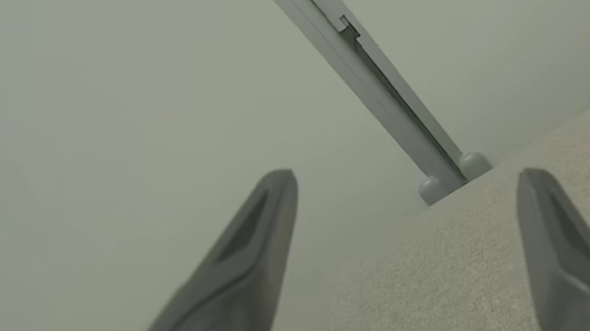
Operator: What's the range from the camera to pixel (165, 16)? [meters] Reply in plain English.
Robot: 0.755 metres from the camera.
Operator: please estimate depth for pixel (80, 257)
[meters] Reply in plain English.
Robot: It's roughly 0.988 metres from the lens.
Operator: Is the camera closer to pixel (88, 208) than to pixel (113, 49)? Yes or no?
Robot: no
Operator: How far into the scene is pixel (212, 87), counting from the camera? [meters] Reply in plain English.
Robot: Depth: 0.791 metres.
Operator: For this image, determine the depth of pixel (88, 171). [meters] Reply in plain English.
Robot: That's 0.902 metres.
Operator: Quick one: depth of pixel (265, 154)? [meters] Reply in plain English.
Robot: Around 0.828 metres.
